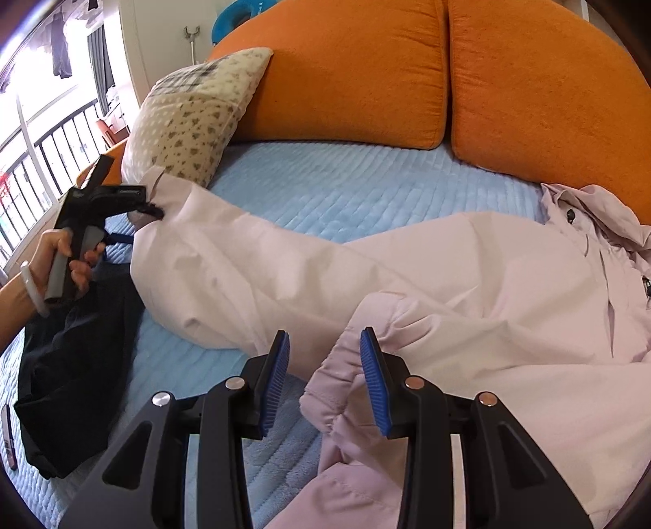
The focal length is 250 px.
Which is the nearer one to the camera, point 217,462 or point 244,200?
point 217,462

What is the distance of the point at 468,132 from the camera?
32.9 centimetres

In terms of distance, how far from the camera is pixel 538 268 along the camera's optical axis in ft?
0.597

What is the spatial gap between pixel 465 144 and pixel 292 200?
316 millimetres

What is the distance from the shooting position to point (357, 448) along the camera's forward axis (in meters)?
0.101

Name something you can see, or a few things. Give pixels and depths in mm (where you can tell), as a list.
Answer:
- dark garment [73, 366]
- light blue blanket [366, 183]: 355 mm
- pale pink jacket [447, 285]: 184 mm
- balcony railing [41, 154]
- patterned pillow [187, 118]: 320 mm

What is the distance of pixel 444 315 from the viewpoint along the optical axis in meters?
0.127

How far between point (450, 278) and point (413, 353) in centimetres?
9.7

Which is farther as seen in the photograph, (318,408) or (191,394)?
(191,394)

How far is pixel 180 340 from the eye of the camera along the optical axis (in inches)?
7.94

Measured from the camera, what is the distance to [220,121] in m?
0.360

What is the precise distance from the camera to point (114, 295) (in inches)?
8.37

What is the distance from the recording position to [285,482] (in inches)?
4.85

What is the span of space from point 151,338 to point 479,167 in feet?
1.782

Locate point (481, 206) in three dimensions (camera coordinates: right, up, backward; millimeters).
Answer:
(220, 92, -295)

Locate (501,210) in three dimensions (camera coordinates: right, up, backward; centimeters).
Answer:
(25.1, 8.8, -28.6)

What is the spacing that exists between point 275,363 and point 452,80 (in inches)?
19.24

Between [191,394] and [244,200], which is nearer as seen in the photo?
[191,394]
